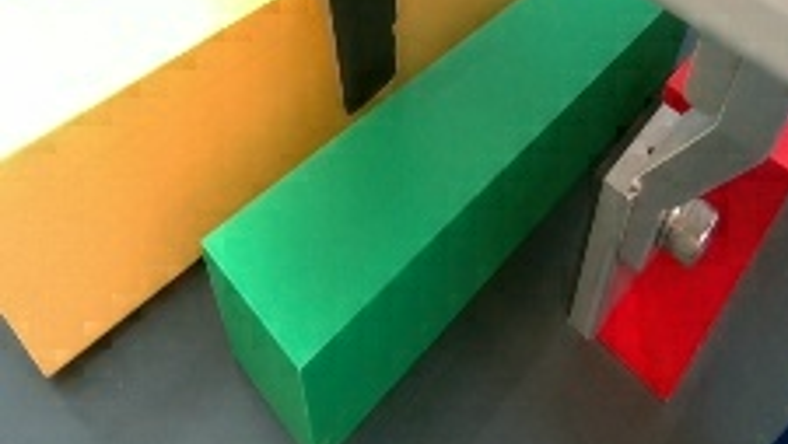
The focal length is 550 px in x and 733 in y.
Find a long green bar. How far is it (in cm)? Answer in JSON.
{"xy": [334, 281], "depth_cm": 12.3}
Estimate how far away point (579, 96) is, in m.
0.163
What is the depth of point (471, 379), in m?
0.156
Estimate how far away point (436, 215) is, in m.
0.135
